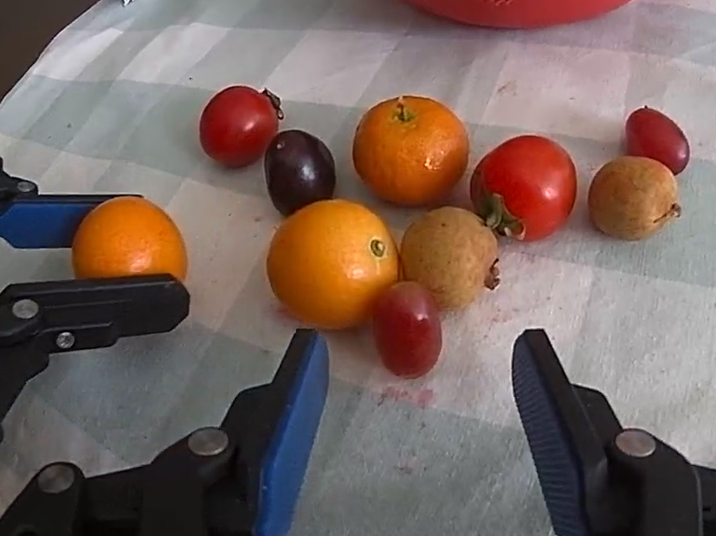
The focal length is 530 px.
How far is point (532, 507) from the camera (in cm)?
11.2
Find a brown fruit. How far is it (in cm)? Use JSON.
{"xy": [632, 199], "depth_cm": 14.3}
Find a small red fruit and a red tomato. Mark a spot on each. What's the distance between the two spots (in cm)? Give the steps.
Small red fruit: at (406, 324), depth: about 13.1 cm
Red tomato: at (526, 180), depth: about 14.6 cm
Gap in the image plane: about 5.0 cm
Depth gap = 14.6 - 13.1 = 1.5 cm
Total distance = sqrt(gap in the image plane^2 + depth gap^2) = sqrt(5.0^2 + 1.5^2) = 5.2 cm
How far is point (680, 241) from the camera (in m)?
0.153
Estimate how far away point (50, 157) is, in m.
0.240
